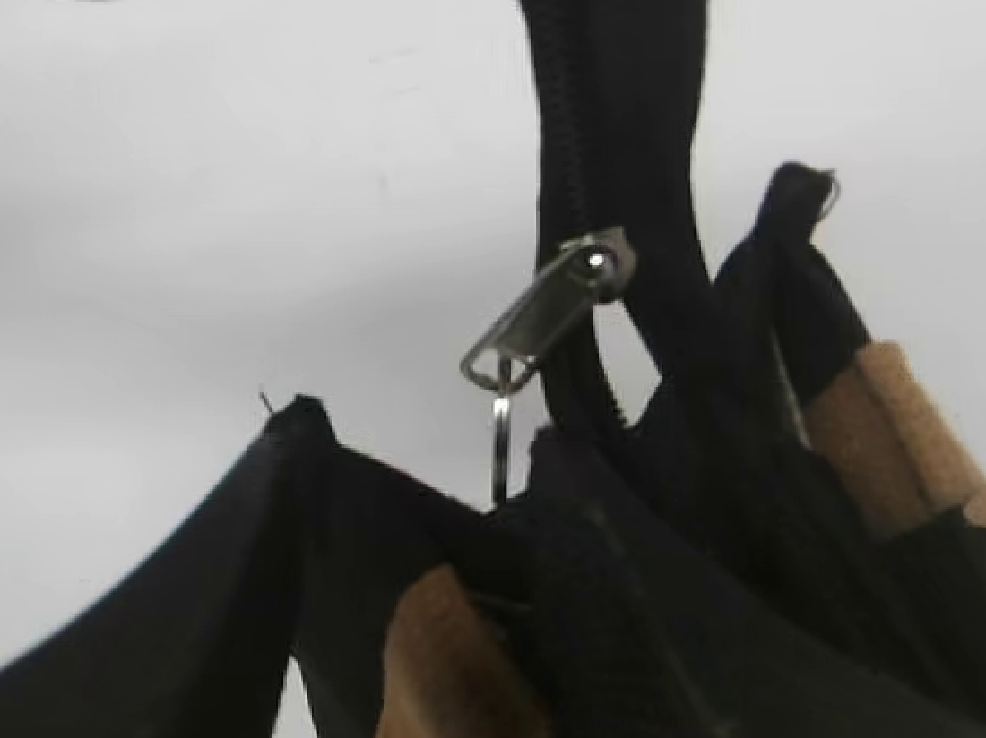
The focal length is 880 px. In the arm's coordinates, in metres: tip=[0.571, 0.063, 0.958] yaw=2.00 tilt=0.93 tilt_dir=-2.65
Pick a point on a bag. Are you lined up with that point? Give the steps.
Bag: at (732, 586)
Going straight down, the gripper lands at: (417, 518)
Offset right in the picture ≈ 0.032 m
Offset up in the picture ≈ -0.019 m
Picture right, in the arm's axes = (cos(yaw), sin(yaw)) = (cos(2.00), sin(2.00)) = (-0.416, 0.909)
Picture up, in the arm's axes = (-sin(yaw), cos(yaw)) = (-0.909, -0.416)
Move = offset right × picture right + offset up × picture up = 0.032 × (-0.416, 0.909) + (-0.019) × (-0.909, -0.416) = (0.004, 0.037) m
New position = tip + move = (0.571, 0.063) + (0.004, 0.037) = (0.575, 0.100) m
Distance to move = √(0.004² + 0.037²) = 0.037 m
Lined up (within 0.02 m)? 0.037 ≥ 0.02, so no
